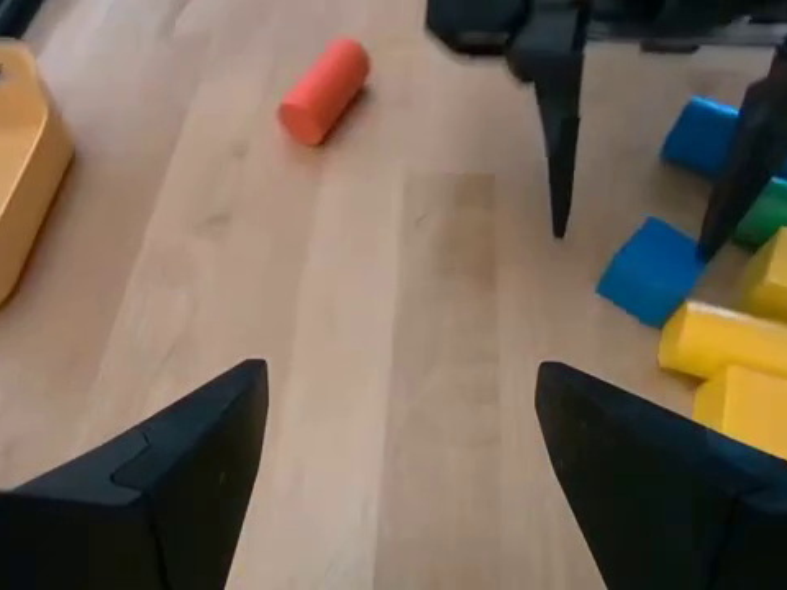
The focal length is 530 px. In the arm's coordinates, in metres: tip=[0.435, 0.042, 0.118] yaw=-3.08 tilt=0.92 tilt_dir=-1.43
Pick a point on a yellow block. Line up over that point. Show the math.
Yellow block: at (714, 338)
Going straight down, the gripper lands at: (414, 509)
Offset right in the image ≈ 0.118 m
Offset up in the image ≈ 0.053 m
Image right, in the arm's axes = (cos(yaw), sin(yaw)) = (cos(-3.08), sin(-3.08)) = (-0.998, -0.062)
Image up, in the arm's axes = (-sin(yaw), cos(yaw)) = (0.062, -0.998)
Move = offset right × image right + offset up × image up = 0.118 × (-0.998, -0.062) + 0.053 × (0.062, -0.998) = (-0.114, -0.060) m
Goal = tip + move = (0.435, 0.042) + (-0.114, -0.060) = (0.321, -0.018) m
Distance to move = √((-0.114)² + (-0.060)²) = 0.129 m
Lined up already (within 0.02 m)? 0.129 ≥ 0.02, so no
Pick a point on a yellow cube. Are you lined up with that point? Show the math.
Yellow cube: at (753, 407)
Going straight down, the gripper lands at: (414, 509)
Offset right in the image ≈ 0.121 m
Offset up in the image ≈ 0.024 m
Image right, in the arm's axes = (cos(yaw), sin(yaw)) = (cos(-3.08), sin(-3.08)) = (-0.998, -0.062)
Image up, in the arm's axes = (-sin(yaw), cos(yaw)) = (0.062, -0.998)
Move = offset right × image right + offset up × image up = 0.121 × (-0.998, -0.062) + 0.024 × (0.062, -0.998) = (-0.119, -0.031) m
Goal = tip + move = (0.435, 0.042) + (-0.119, -0.031) = (0.316, 0.011) m
Distance to move = √((-0.119)² + (-0.031)²) = 0.123 m
Lined up (within 0.02 m)? 0.123 ≥ 0.02, so no
